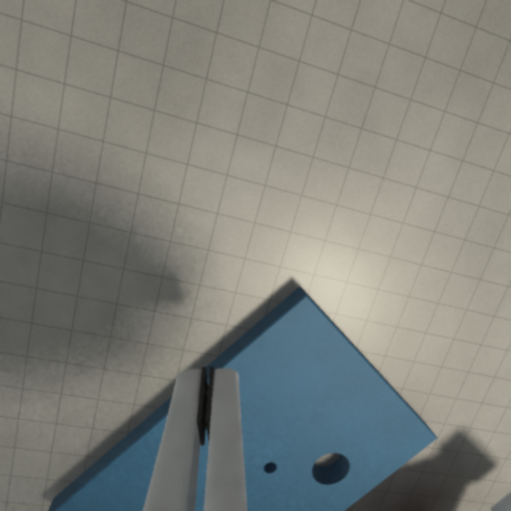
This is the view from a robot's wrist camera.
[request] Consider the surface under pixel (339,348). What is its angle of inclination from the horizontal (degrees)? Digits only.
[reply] 0
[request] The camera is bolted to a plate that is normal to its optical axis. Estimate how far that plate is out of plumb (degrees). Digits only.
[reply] 73
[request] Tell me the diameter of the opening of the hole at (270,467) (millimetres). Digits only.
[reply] 6
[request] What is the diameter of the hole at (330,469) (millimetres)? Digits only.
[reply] 16
